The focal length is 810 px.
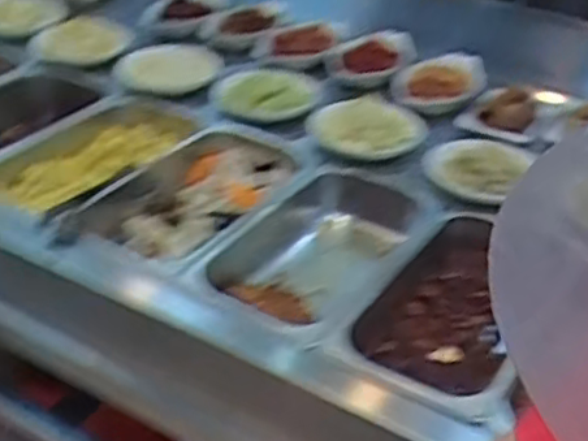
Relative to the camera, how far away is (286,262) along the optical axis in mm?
976

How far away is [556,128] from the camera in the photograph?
1143 mm

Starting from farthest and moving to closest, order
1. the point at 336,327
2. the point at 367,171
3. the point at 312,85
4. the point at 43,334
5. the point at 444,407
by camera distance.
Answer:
1. the point at 312,85
2. the point at 367,171
3. the point at 43,334
4. the point at 336,327
5. the point at 444,407

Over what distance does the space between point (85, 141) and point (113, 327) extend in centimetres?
41.3

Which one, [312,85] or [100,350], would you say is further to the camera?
[312,85]

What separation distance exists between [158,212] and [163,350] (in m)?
0.271

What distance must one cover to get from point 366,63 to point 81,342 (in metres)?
0.696

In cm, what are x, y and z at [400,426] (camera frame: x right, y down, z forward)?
(9.2, 17.9, 69.6)

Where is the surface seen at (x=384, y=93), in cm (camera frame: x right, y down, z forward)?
(13.8, -19.5, 123.7)

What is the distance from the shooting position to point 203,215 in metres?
1.046

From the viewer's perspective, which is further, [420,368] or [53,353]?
[53,353]

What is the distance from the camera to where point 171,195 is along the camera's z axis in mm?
1057

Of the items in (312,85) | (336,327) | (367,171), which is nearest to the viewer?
(336,327)

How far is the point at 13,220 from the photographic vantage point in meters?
0.932

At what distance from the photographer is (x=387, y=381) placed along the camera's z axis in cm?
74.4

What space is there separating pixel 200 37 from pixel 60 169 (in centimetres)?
53.9

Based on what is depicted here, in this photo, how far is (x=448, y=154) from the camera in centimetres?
108.1

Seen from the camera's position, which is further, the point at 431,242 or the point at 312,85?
the point at 312,85

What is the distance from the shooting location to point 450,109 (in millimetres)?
1200

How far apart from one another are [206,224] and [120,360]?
0.236m

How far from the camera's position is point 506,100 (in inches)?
47.15

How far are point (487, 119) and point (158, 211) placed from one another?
1.613 ft

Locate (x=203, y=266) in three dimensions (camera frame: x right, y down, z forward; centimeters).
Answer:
(-9.7, 4.9, 86.9)
